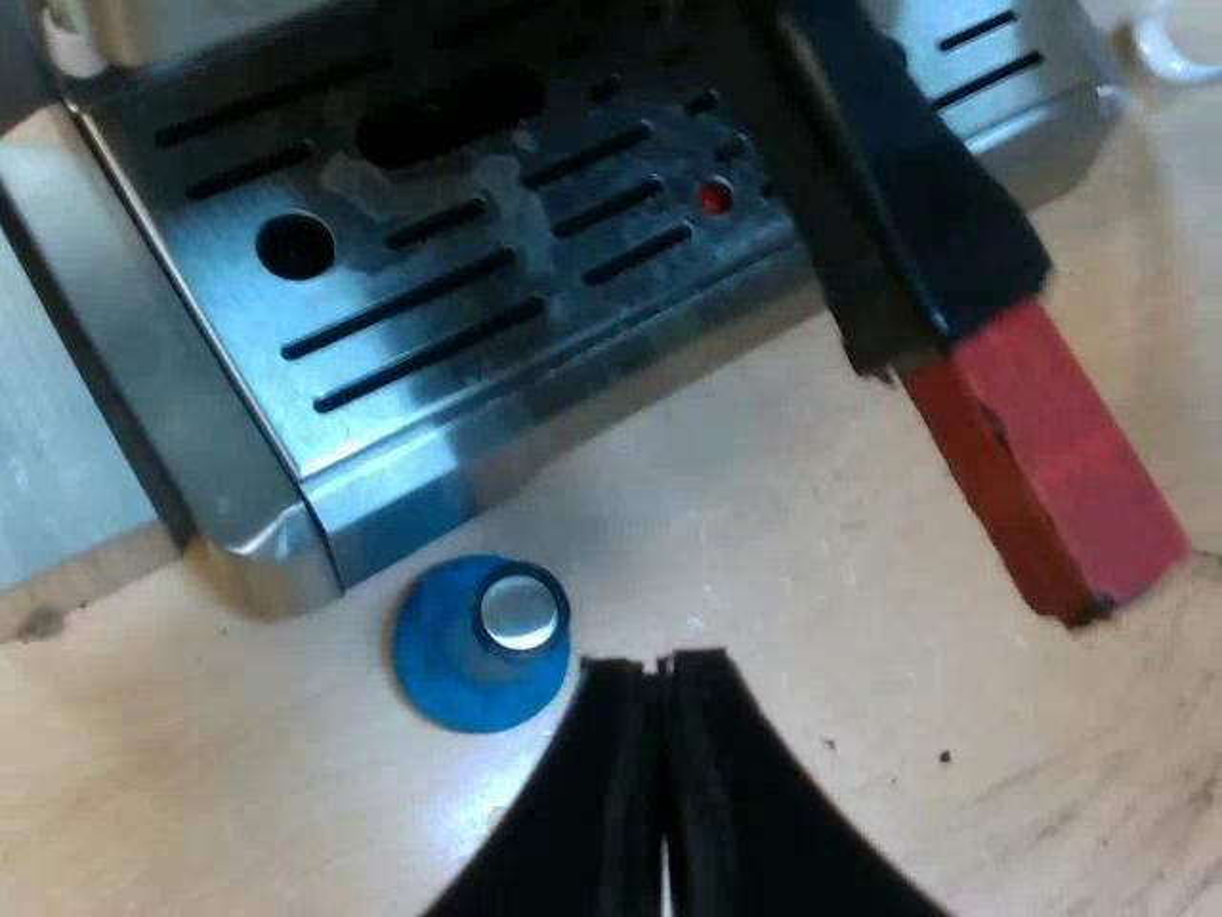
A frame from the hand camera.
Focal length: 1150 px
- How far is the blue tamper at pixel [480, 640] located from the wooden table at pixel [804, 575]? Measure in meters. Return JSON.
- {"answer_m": 0.136}
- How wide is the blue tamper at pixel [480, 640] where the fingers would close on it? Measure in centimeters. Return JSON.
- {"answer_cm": 5.1}
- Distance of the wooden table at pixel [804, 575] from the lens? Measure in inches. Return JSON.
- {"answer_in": 14.5}
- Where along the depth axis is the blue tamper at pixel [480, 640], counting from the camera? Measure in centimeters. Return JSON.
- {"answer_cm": 26.8}
